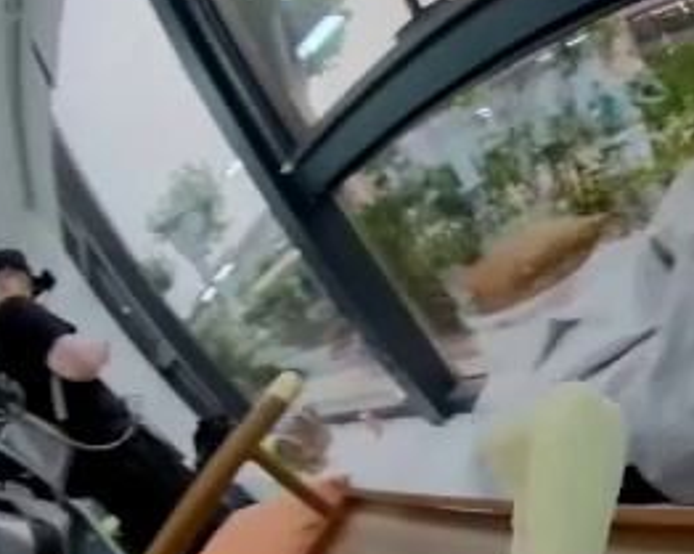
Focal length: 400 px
Work out how far the spot at (308, 422) is from the camera's viewpoint. I need it in centimeters. Number only.
=> 138.4
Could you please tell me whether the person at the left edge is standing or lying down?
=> Standing up
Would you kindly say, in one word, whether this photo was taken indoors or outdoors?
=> Indoors
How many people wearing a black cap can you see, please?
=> There is one person wearing a black cap.
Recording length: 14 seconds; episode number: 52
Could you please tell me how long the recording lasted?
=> 14 seconds
Could you check which is nearer to the camera, the spot near (557, 502) or the spot at (210, 433)?
=> spot near (557, 502)
camera to the spot at (260, 457) distance pls
I need it in centimeters. Number only.
=> 40.0
